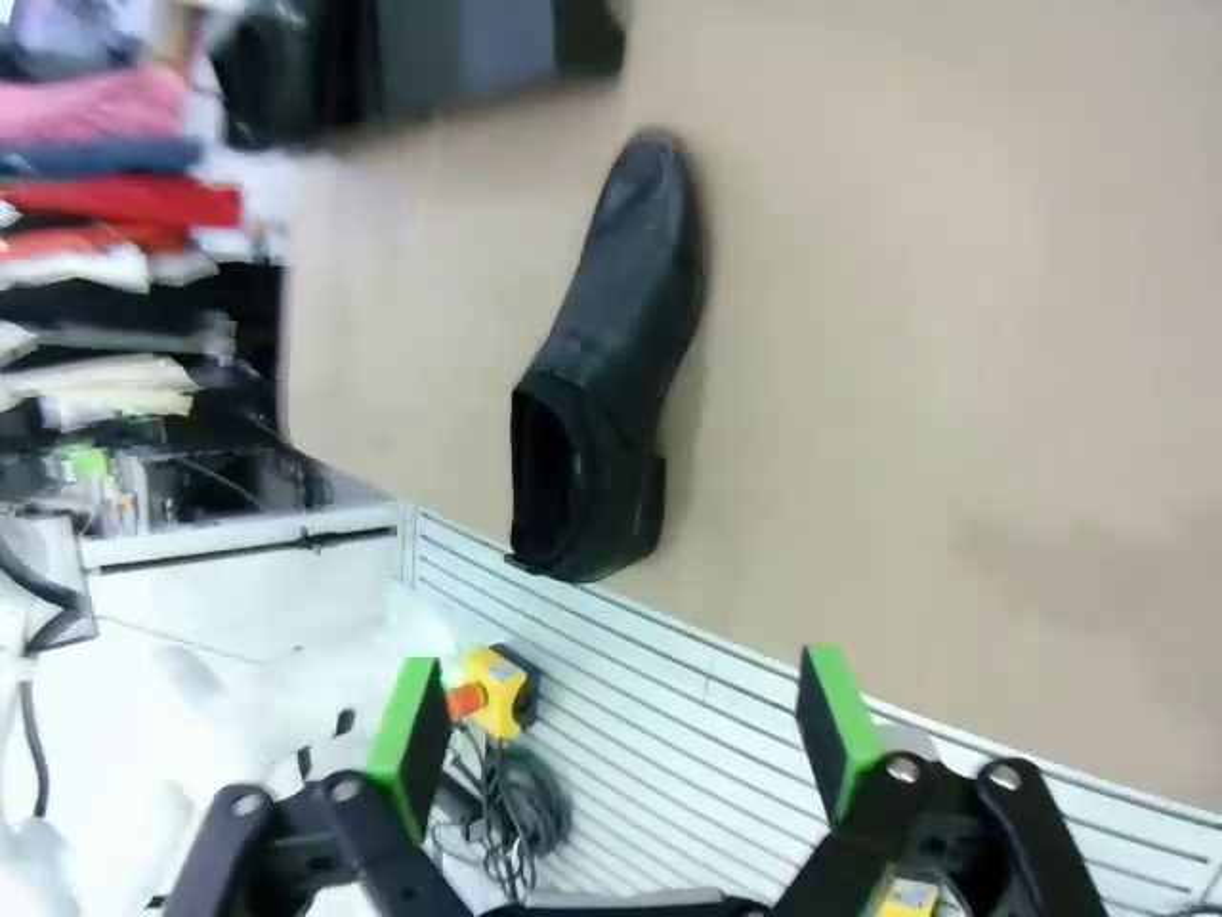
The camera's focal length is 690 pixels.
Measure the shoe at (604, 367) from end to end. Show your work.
Real size ~ 26.9 cm
Edge pixels: (565, 579), (648, 134)
Size in the image = sqrt((648 - 565)**2 + (579 - 134)**2) = 453 px
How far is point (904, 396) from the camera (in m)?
0.334
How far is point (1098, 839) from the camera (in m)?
0.369
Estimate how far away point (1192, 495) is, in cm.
23.8
